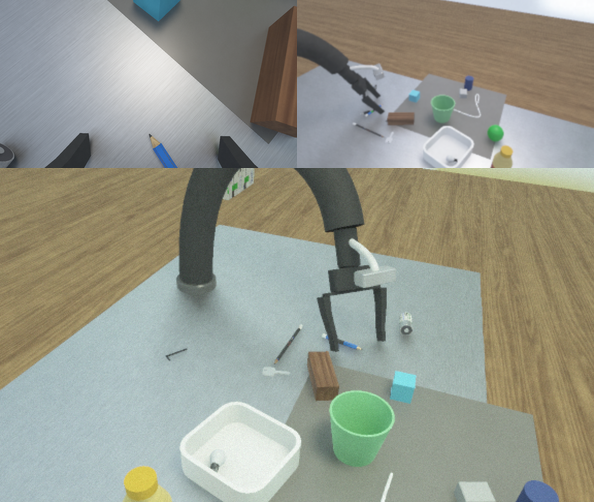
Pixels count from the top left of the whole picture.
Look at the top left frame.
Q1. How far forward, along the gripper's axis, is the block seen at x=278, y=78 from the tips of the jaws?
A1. 1.1 centimetres.

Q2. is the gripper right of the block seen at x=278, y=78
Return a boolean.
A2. False

